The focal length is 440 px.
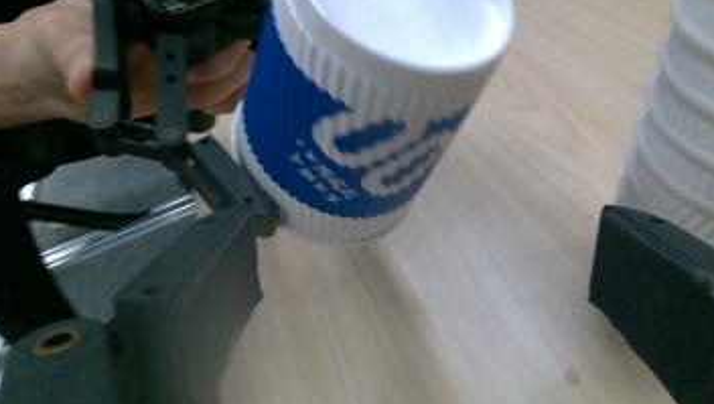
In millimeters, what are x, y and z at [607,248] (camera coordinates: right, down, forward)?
(53, 10, 90)

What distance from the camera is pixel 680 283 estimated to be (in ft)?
0.227

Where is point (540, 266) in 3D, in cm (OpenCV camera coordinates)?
(9.6, 3.4, 22.4)

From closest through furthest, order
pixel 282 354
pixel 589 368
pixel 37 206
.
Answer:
pixel 589 368 < pixel 282 354 < pixel 37 206

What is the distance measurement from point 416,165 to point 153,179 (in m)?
1.467

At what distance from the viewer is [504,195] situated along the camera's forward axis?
26.2cm

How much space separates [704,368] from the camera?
6.5 centimetres

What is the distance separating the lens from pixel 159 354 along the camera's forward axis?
0.210 ft

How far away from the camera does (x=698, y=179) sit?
123 millimetres

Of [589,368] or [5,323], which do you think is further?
[5,323]

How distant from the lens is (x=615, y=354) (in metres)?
0.186

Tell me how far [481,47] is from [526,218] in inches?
6.42

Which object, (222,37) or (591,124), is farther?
(591,124)

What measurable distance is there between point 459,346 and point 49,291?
1.274 ft

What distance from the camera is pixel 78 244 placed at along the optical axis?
1.305m

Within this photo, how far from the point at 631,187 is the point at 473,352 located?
0.099 meters

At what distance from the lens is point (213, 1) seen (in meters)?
0.176

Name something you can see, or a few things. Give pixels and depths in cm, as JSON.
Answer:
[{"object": "held cup", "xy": [380, 110], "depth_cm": 10.7}]
